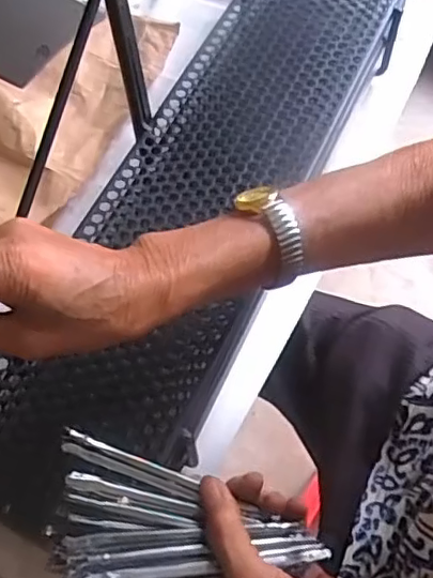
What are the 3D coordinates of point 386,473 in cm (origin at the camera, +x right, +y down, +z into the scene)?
(14.1, 15.3, 53.3)

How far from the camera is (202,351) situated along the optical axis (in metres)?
0.43

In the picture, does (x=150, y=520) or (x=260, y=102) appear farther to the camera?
(x=260, y=102)

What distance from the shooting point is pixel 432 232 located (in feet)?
1.27

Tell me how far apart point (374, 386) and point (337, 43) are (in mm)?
309

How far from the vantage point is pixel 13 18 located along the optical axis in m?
0.78

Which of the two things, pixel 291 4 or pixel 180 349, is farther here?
pixel 291 4

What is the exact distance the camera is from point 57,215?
56.7 cm

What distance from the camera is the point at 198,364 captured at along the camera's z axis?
0.43 metres

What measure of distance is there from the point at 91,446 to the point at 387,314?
337 mm

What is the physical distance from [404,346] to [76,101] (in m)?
0.42

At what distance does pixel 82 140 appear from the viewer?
23.93 inches

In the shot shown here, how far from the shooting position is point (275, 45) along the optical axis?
1.828 feet

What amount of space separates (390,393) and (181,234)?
278 millimetres

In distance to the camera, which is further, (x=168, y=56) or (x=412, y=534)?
(x=168, y=56)

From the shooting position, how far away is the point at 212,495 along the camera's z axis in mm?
349

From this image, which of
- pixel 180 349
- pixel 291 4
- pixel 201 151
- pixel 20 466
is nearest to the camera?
pixel 20 466

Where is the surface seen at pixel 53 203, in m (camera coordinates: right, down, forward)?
(-0.152, -0.079, 0.558)

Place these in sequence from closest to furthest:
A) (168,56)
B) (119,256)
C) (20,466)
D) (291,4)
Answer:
1. (119,256)
2. (20,466)
3. (291,4)
4. (168,56)

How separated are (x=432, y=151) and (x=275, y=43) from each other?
23.5 cm

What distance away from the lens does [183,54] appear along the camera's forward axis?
2.194 ft

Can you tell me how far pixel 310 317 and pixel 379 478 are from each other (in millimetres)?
151

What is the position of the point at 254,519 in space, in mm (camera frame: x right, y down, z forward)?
(22, 133, 367)
